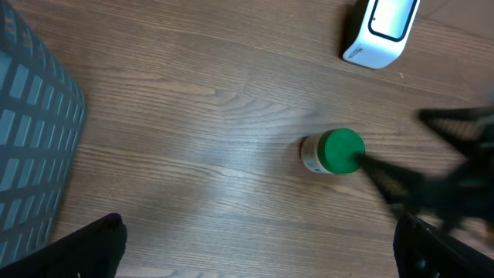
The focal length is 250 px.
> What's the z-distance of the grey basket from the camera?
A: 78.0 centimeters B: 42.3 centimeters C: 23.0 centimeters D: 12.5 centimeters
C
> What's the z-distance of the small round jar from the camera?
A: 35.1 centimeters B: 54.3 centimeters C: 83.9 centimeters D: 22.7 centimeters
A
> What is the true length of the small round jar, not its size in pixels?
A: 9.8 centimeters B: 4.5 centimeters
A
